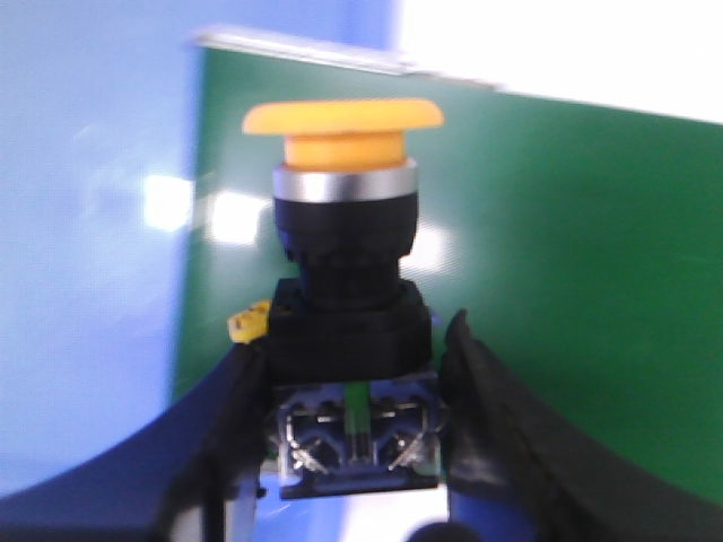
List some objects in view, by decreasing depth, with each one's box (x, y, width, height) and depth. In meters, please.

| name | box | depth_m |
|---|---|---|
| yellow plastic object | [227, 299, 44, 44] | 0.123 |
| yellow plastic object | [243, 98, 201, 74] | 0.105 |

